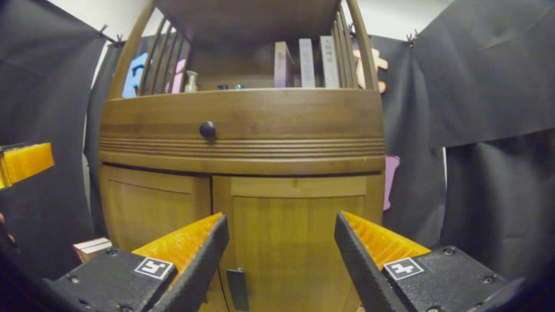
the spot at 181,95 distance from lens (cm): 32
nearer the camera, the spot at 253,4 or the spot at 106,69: spot at 253,4
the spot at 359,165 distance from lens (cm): 29
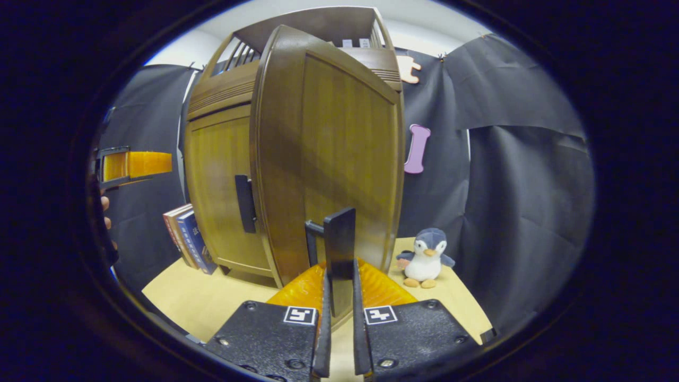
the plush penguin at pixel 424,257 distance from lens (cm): 44
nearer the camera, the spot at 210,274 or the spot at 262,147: spot at 262,147
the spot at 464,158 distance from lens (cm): 78
